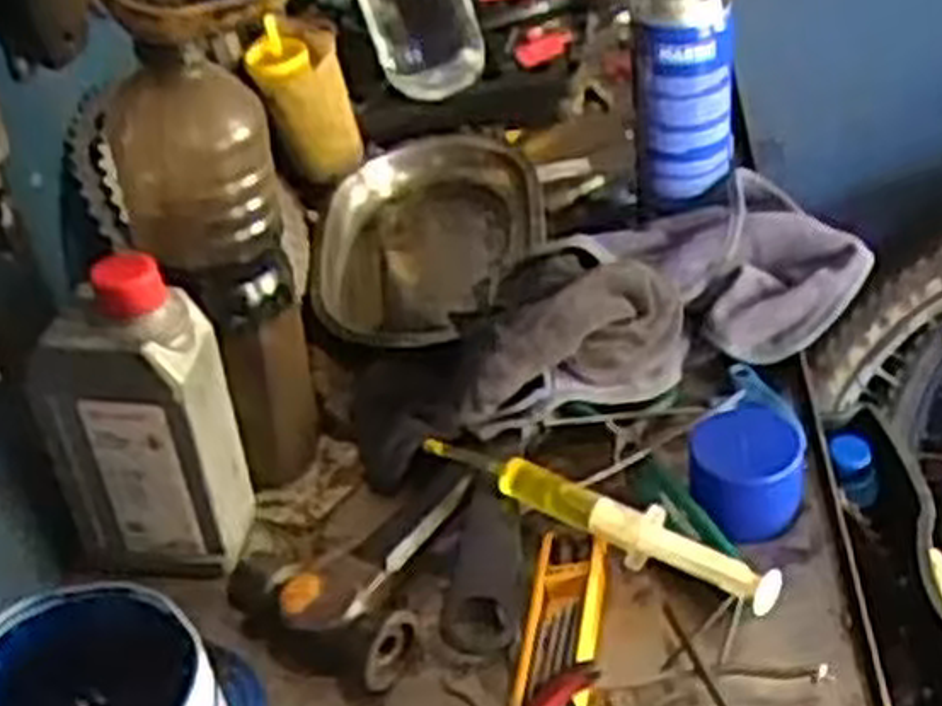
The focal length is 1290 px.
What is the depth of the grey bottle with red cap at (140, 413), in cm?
65.9
